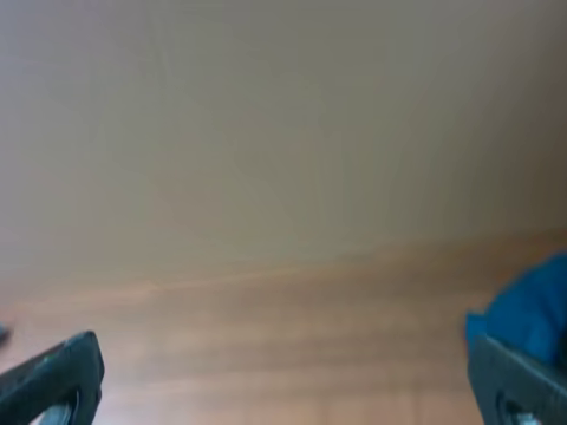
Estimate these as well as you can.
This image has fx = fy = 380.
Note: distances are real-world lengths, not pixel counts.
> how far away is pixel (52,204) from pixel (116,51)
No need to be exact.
12 in.
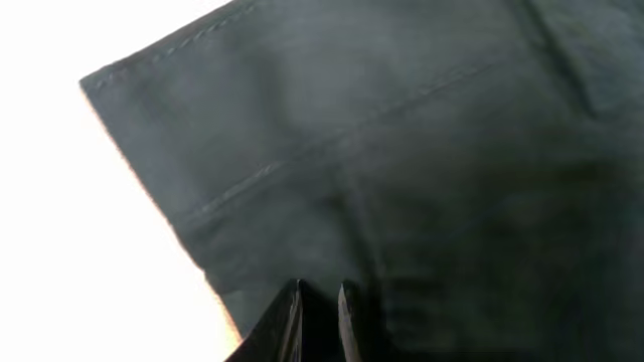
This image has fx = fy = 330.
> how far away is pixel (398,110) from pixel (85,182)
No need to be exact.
4 in.
